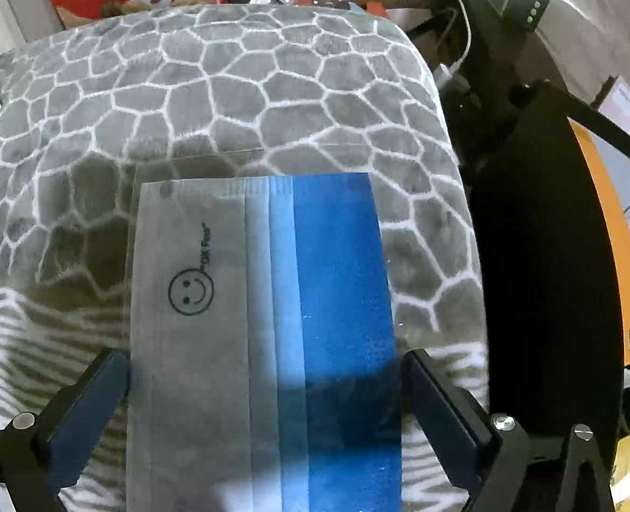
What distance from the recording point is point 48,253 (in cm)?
11.3

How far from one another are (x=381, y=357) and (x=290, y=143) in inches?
3.99

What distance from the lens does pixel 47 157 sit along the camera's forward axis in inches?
5.20

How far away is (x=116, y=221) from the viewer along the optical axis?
0.123 meters

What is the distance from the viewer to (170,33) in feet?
0.593

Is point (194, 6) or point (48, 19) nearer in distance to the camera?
point (194, 6)

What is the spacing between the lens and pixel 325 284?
119 mm

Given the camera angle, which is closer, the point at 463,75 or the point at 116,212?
the point at 116,212

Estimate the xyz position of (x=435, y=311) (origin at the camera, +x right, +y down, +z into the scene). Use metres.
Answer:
(0.048, 0.021, 0.124)

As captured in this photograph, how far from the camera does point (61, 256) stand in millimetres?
113

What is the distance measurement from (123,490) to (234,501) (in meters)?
0.042

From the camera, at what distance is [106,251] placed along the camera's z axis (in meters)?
0.117

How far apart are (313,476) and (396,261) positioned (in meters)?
0.086

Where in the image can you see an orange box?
(623, 265)

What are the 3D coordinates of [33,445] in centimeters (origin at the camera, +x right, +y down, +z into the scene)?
(-6.2, 4.4, 4.5)

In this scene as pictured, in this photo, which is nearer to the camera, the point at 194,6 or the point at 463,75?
the point at 194,6

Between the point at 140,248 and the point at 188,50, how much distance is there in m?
0.142

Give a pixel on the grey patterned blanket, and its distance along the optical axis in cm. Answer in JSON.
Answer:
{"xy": [218, 77], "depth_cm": 16.4}

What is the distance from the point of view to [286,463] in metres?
0.093
